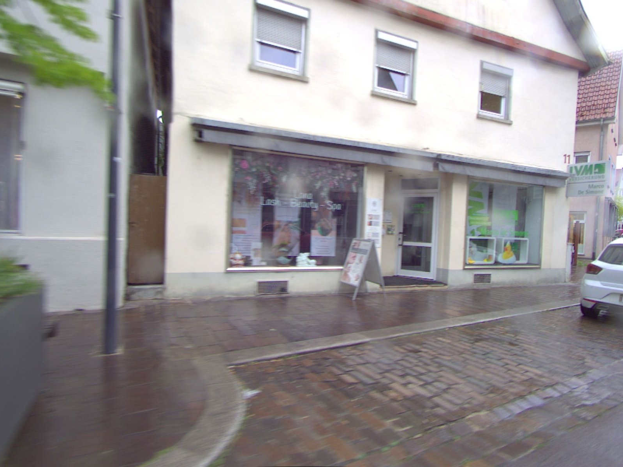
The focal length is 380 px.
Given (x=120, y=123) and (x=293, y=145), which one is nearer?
(x=120, y=123)

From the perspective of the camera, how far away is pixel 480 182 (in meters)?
10.2

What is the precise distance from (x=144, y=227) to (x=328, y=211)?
379 centimetres

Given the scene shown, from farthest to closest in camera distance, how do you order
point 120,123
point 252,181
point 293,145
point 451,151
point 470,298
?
point 470,298 > point 451,151 > point 252,181 > point 293,145 > point 120,123

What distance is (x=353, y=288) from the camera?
7.91 meters

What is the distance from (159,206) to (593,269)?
753 cm

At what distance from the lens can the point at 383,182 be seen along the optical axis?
9.81 meters

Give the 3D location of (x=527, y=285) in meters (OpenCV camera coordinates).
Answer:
(5.78, 1.34, 10.34)

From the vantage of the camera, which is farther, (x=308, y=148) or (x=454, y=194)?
(x=454, y=194)

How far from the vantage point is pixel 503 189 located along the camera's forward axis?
34.6ft

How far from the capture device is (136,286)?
627 cm

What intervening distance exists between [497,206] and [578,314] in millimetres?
4056

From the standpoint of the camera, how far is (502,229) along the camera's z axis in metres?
10.2

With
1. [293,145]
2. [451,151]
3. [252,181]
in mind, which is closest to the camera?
[293,145]

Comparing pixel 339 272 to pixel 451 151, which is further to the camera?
pixel 451 151

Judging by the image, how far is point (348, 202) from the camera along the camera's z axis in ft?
34.7

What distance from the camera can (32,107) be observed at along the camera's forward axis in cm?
531

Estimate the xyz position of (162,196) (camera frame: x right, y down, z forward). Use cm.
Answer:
(-255, -60, 652)

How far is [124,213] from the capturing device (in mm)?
6413

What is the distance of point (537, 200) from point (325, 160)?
21.3ft

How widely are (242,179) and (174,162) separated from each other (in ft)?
5.22

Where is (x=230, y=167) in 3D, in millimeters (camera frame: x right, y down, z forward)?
(-1502, -1158, 7048)

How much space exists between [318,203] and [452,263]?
3.59 metres
